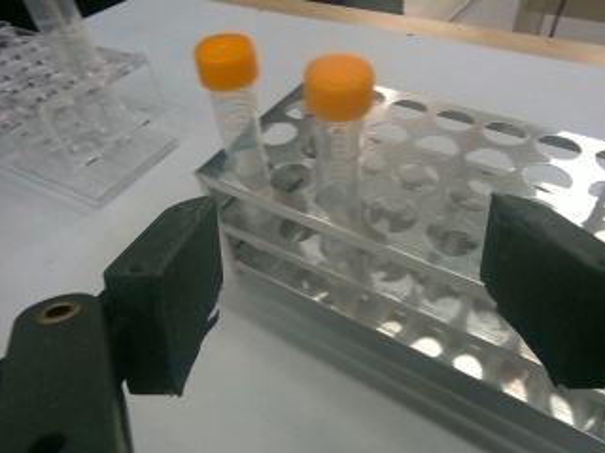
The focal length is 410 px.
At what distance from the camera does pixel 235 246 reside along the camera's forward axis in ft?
0.715

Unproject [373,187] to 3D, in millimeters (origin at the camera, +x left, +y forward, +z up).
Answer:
(-28, 162, 15)

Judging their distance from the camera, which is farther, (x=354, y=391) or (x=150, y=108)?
(x=150, y=108)

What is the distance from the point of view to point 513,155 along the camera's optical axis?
0.553 feet

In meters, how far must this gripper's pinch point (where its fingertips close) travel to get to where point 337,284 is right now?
0.087

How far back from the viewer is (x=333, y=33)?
44.9 centimetres

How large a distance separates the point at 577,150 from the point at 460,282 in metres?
0.095

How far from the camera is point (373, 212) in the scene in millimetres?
153

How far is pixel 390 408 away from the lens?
176mm

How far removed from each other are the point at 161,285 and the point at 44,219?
25.4 cm

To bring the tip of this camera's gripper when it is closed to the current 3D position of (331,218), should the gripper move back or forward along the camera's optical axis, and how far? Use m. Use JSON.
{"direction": "forward", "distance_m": 0.043}

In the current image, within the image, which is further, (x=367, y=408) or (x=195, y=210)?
(x=367, y=408)

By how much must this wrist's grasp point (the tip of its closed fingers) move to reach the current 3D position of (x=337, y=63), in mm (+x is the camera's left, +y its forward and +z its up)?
(4, 9, 57)

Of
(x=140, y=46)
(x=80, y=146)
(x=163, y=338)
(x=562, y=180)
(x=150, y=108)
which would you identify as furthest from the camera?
(x=140, y=46)

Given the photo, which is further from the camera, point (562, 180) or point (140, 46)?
point (140, 46)

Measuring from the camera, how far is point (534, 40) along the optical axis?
44.1cm

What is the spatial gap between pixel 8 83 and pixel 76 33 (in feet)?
0.180

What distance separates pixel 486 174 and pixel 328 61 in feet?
0.270

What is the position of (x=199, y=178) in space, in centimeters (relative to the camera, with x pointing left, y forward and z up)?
(4.5, 18.4, 2.1)

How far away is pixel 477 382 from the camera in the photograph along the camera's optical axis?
0.163 meters

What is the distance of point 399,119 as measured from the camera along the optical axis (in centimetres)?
19.1

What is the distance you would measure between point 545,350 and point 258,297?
16.0cm

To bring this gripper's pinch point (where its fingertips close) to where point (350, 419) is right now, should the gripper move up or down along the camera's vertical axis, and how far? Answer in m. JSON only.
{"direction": "down", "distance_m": 0.074}

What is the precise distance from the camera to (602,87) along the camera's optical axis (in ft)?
1.091

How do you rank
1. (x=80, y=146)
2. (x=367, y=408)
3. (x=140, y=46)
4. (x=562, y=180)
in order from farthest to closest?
(x=140, y=46)
(x=80, y=146)
(x=367, y=408)
(x=562, y=180)

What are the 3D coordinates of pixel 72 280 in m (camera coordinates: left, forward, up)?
(0.132, 0.241, -0.031)

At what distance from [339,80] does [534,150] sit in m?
0.105
